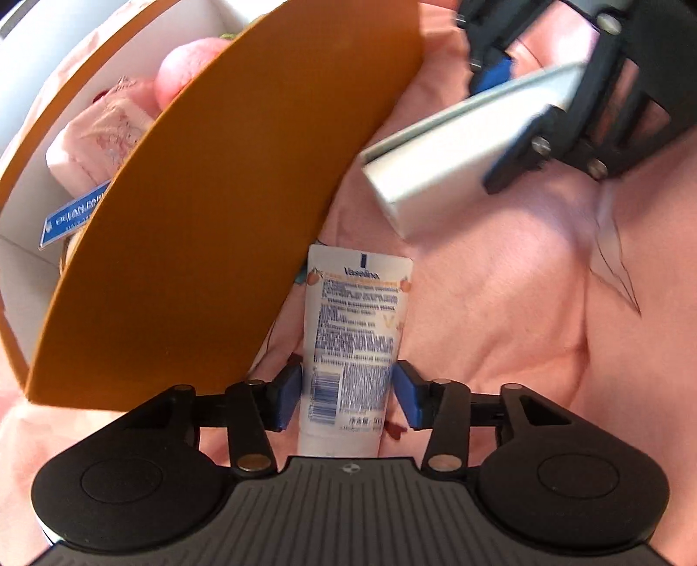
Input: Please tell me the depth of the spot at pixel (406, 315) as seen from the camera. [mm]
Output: 151
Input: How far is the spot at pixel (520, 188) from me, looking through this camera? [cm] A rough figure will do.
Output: 15
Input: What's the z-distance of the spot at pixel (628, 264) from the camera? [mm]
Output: 124
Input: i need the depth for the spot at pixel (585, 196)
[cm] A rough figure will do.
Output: 14
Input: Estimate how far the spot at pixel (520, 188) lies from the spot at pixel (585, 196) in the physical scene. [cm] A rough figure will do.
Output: 4
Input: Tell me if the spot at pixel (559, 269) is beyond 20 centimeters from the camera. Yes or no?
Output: no
